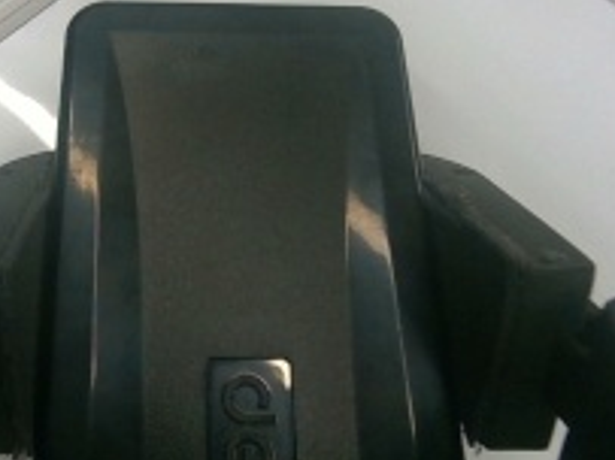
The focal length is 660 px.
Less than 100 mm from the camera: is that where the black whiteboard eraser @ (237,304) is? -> yes
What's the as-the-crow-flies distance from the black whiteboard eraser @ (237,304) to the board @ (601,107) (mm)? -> about 101 mm
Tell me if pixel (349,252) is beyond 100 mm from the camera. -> no
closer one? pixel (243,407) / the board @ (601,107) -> pixel (243,407)
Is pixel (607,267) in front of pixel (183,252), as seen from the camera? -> no
